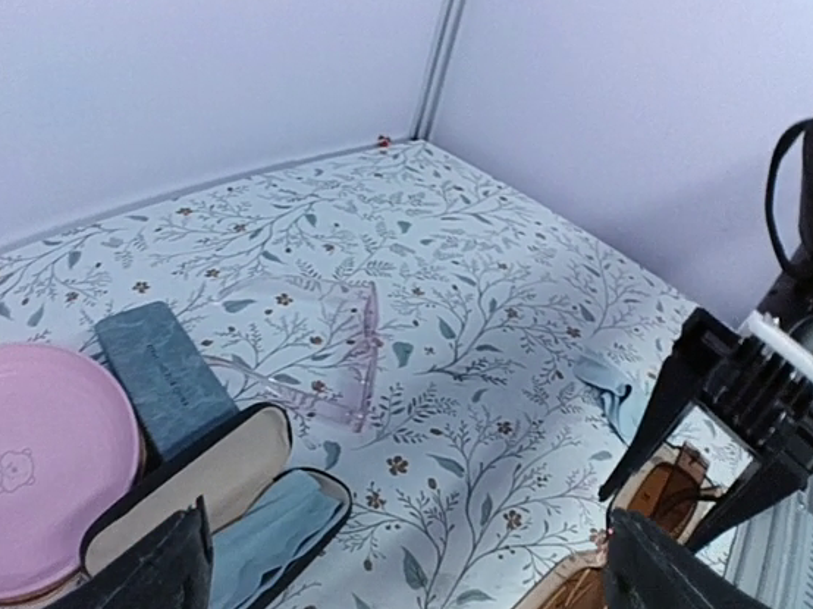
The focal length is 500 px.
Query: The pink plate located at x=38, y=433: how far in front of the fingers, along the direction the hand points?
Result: About 14.0 cm.
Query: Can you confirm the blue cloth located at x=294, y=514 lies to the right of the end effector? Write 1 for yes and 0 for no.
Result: 0
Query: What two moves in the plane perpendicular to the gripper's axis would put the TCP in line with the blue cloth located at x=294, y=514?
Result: In the tool frame, pointing the fingers straight at the blue cloth located at x=294, y=514 calls for a shift of 7.0 cm left and 16.1 cm down.
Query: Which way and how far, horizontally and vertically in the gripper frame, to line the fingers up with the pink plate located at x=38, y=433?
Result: The gripper should go 25.4 cm left and 11.9 cm down.
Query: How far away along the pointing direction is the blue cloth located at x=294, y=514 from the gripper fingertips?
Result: Around 13.5 cm to go.
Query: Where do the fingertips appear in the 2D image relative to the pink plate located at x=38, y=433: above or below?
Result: The fingertips appear below the pink plate located at x=38, y=433 in the 2D image.
